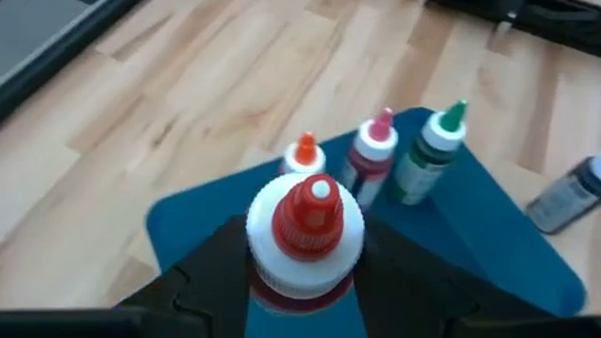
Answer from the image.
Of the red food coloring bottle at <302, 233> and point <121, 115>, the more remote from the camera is point <121, 115>.
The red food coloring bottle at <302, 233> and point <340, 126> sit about 13.9 inches from each other.
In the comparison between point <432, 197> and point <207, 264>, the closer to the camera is point <207, 264>.
